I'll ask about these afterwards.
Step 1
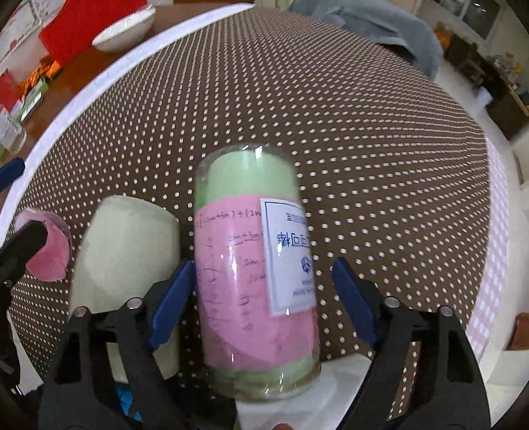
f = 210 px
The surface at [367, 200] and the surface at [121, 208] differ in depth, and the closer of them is the surface at [121, 208].
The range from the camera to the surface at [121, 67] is 9.6 inches.
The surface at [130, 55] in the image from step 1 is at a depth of 10.1 inches.
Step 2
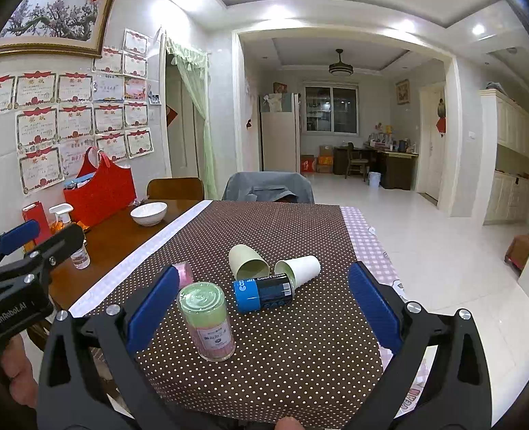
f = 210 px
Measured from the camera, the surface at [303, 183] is 46.0 inches away.
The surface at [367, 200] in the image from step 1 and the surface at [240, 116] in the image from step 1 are 5.7 inches apart.
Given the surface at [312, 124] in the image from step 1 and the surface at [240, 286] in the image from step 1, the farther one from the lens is the surface at [312, 124] in the image from step 1.
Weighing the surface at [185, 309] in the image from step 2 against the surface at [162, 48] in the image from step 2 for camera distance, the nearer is the surface at [185, 309] in the image from step 2.
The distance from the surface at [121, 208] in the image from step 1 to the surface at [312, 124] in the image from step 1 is 7.2 inches.
